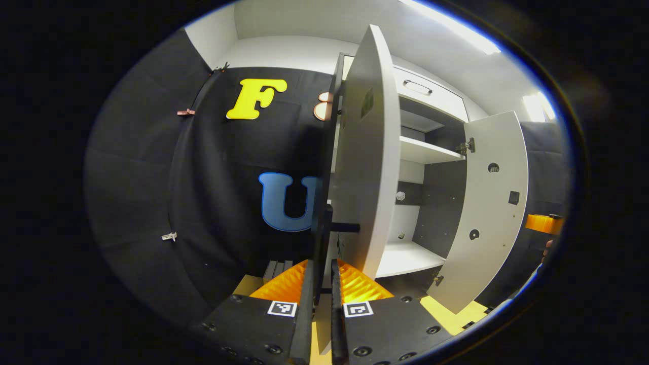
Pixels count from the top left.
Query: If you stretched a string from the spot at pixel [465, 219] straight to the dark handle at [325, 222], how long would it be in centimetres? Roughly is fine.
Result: My estimate is 57 cm.
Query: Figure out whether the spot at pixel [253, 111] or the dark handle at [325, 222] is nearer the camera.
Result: The dark handle at [325, 222] is nearer the lens.
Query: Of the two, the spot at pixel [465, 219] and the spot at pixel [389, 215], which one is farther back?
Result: The spot at pixel [465, 219] is farther.
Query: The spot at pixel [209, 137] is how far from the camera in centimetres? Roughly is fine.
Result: Estimated at 61 cm.
